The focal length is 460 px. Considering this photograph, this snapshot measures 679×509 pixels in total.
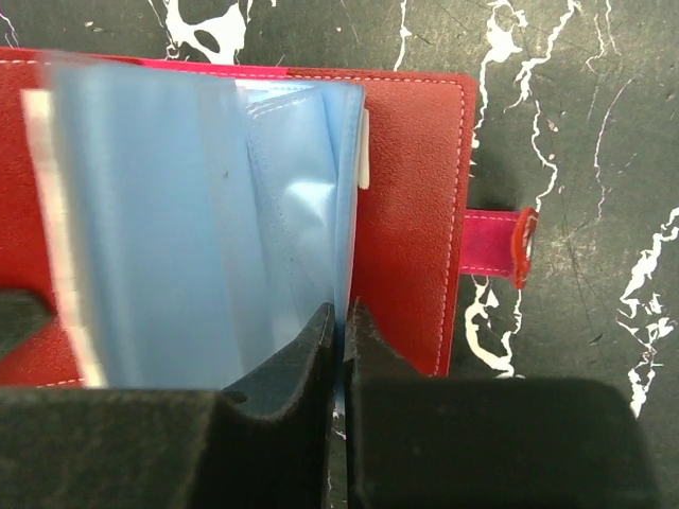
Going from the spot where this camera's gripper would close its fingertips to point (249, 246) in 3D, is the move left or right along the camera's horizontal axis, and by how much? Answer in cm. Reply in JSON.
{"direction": "left", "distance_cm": 2.4}

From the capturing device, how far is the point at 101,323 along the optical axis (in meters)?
0.118

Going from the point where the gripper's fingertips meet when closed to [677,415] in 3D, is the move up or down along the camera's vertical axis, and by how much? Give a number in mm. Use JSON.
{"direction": "down", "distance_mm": 38}

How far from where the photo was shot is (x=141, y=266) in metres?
0.117

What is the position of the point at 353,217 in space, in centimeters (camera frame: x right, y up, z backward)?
(0.4, 0.9, -11.7)

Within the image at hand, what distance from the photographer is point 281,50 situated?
5.88 inches

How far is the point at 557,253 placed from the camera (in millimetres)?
149

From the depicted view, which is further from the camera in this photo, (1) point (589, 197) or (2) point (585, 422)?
(1) point (589, 197)

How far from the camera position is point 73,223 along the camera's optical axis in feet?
0.359

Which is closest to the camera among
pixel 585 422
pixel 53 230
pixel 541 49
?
pixel 585 422

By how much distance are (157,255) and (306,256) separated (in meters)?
0.037

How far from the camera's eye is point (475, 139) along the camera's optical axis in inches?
5.68

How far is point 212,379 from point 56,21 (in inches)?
5.30

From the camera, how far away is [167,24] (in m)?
0.155

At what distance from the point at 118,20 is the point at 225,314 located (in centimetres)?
10.9

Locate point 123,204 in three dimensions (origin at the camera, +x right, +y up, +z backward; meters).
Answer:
(-0.051, 0.012, -0.111)

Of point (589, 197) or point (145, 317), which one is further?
point (589, 197)

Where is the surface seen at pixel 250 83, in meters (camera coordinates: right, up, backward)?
(-0.021, 0.041, -0.111)

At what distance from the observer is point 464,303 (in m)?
0.161

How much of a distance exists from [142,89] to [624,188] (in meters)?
0.138

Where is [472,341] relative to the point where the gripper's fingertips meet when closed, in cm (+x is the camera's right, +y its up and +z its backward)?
(4.8, -1.3, -1.5)

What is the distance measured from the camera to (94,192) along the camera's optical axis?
10.8 cm

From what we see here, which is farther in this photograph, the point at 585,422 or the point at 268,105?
the point at 268,105

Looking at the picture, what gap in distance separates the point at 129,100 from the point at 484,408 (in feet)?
0.338

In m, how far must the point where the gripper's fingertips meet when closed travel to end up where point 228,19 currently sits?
0.102

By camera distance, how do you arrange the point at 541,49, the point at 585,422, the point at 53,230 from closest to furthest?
the point at 585,422 < the point at 53,230 < the point at 541,49

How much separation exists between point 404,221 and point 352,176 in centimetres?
2.1
